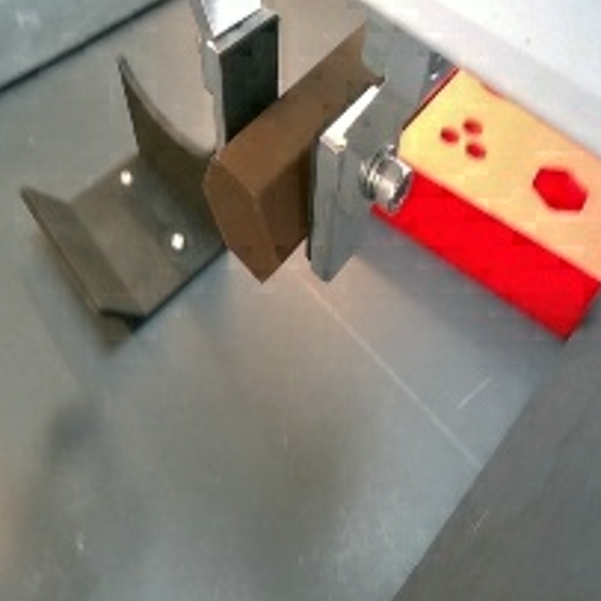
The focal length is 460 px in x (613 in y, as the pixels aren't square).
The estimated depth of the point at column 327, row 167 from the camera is 11.1 cm.
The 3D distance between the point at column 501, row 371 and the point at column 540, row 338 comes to 3.6 cm.
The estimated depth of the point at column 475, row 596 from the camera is 21.5 cm.
